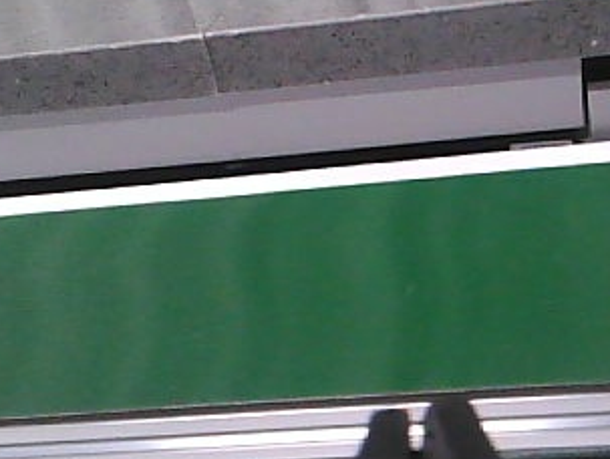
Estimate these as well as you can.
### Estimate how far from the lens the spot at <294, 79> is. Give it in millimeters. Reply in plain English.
The camera sees the spot at <294, 79> at a depth of 607mm.

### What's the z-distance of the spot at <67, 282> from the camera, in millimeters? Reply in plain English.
Relative to the camera, the spot at <67, 282> sits at a depth of 412mm.

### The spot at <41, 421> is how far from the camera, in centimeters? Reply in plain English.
The estimated depth of the spot at <41, 421> from the camera is 33.8cm.

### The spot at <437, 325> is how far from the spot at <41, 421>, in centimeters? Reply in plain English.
The segment joining the spot at <41, 421> and the spot at <437, 325> has a length of 13.4cm.

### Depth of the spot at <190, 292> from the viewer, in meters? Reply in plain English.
The spot at <190, 292> is at a depth of 0.387m.

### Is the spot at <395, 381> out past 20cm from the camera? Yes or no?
Yes

